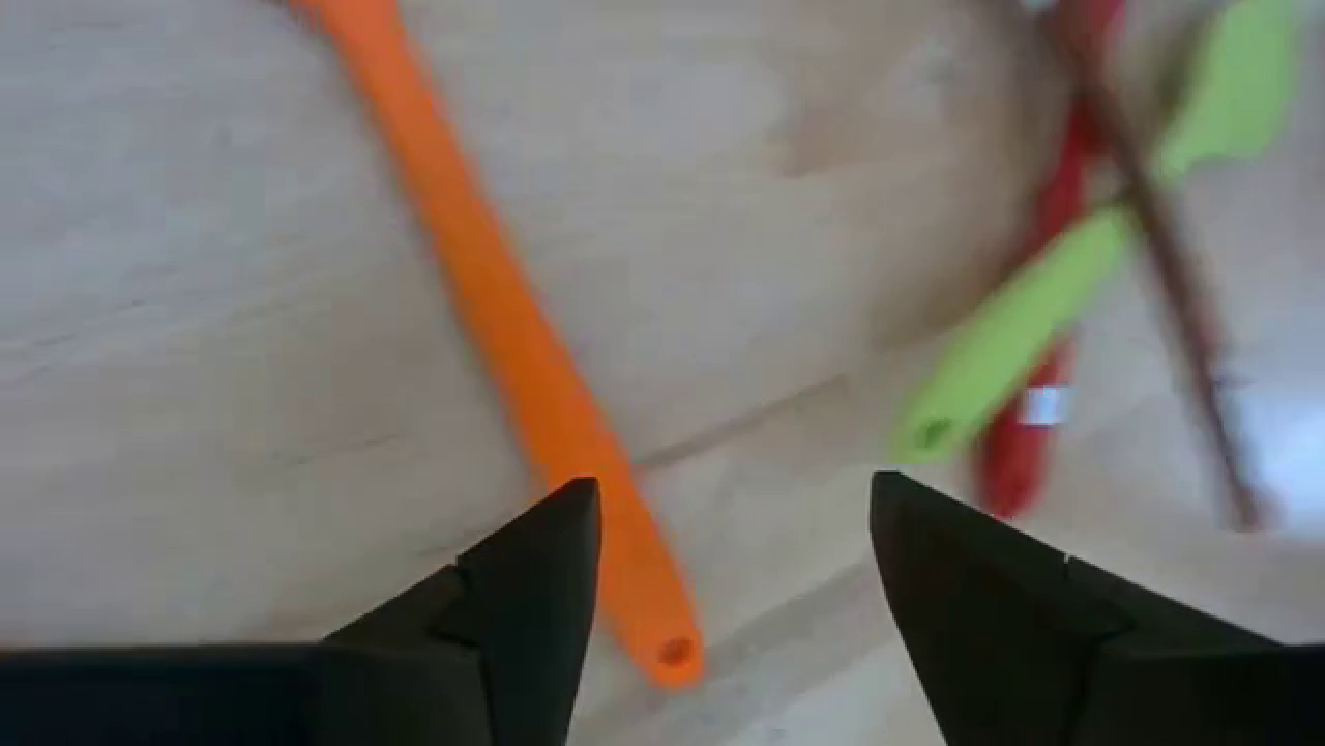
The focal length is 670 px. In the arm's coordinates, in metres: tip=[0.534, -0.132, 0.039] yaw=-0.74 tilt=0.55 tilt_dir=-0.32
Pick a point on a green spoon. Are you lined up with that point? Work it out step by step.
Green spoon: at (1245, 83)
Spot straight below the gripper: (642, 455)
Error right in the image ≈ 0.191 m
Error up in the image ≈ 0.095 m
Image right, in the arm's axes = (cos(yaw), sin(yaw)) = (cos(-0.74), sin(-0.74)) = (0.738, -0.674)
Image up, in the arm's axes = (-sin(yaw), cos(yaw)) = (0.674, 0.738)
Move = error right * image right + error up * image up = 0.191 * (0.738, -0.674) + 0.095 * (0.674, 0.738) = (0.205, -0.059) m
New position = tip + move = (0.534, -0.132) + (0.205, -0.059) = (0.739, -0.191) m
Distance to move = sqrt(0.205^2 + (-0.059)^2) = 0.213 m
Lined up (within 0.02 m)? 0.213 >= 0.02, so no
